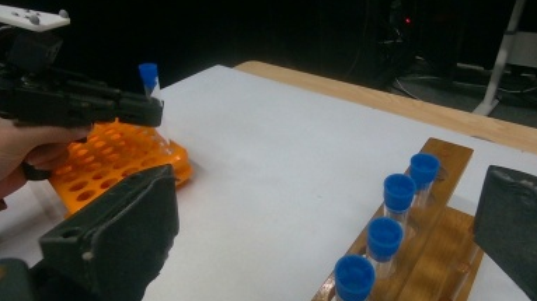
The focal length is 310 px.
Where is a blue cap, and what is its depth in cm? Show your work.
Position in the image: (352, 270)
Edges: (335, 280), (373, 280)
Size in pixels = 373 - 335 = 38 px
Real size: about 1.5 cm
Depth = focal length * real size / size in pixels = 310 * 1.5 / 38 = 12.2 cm
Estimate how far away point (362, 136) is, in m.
0.418
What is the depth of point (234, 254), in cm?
28.5
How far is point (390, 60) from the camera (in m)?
1.834
